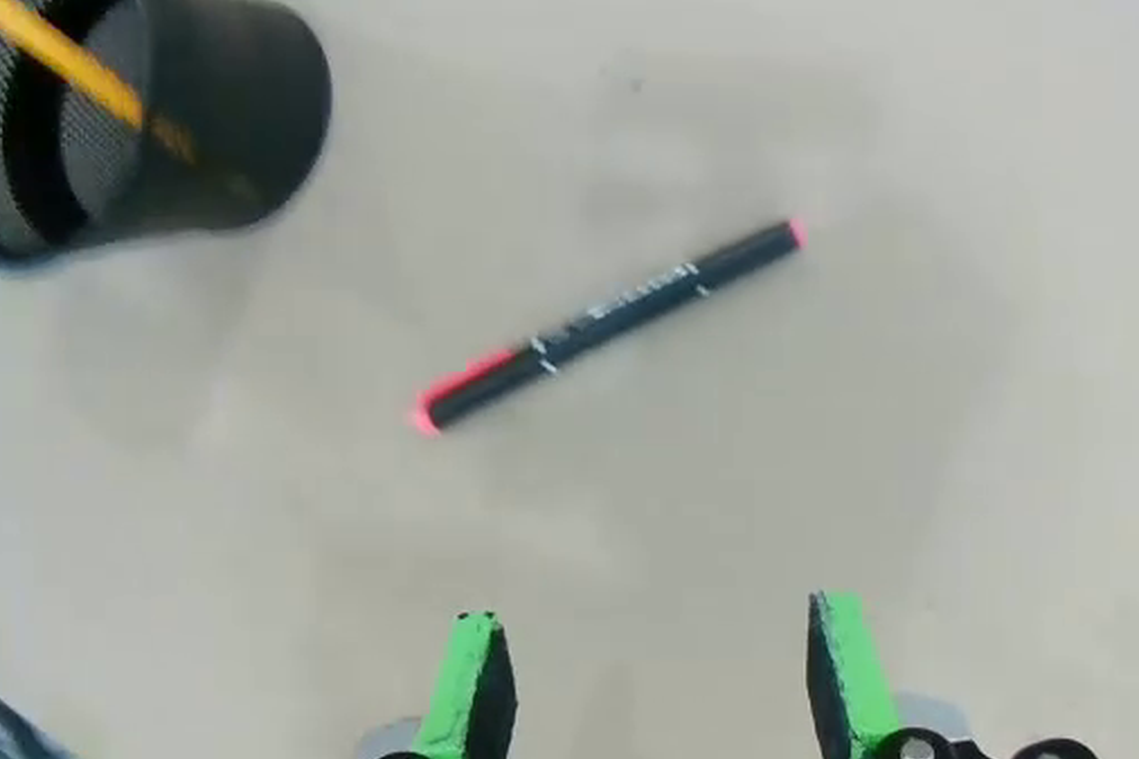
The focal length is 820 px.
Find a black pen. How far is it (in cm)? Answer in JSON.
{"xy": [606, 323], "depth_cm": 23.9}
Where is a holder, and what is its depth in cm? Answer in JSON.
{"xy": [241, 102], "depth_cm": 18.0}
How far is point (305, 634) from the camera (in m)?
0.290
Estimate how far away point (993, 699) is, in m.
0.284
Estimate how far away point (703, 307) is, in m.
0.244
